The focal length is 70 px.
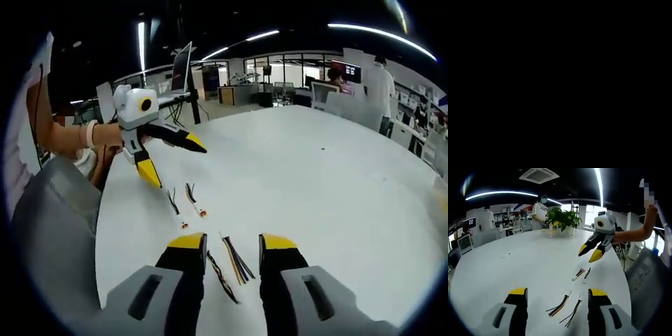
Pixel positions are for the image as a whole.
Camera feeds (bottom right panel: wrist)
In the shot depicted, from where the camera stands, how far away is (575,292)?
0.180 meters

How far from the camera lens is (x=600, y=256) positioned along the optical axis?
21.2 cm

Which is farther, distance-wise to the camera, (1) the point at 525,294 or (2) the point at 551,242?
(2) the point at 551,242

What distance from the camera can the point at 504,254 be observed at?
0.349 meters

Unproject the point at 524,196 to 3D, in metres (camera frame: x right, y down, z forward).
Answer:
(-2.446, -4.081, 3.547)

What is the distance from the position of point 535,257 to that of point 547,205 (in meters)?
6.530

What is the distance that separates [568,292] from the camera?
0.183 metres

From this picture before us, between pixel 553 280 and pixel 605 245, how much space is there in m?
0.198

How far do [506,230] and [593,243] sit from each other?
3.099 m

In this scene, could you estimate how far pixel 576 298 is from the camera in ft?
0.535

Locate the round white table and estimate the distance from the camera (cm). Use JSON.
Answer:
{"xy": [500, 273], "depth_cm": 21.1}

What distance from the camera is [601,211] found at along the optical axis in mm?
2212

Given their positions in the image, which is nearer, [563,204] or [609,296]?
[609,296]

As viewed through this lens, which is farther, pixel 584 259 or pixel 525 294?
pixel 584 259

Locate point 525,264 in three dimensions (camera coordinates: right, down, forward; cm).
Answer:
(-14.3, 3.9, 28.6)

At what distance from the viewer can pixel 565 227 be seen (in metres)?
0.671

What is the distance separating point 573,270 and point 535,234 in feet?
2.385

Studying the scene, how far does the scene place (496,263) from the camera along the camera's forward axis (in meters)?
0.259
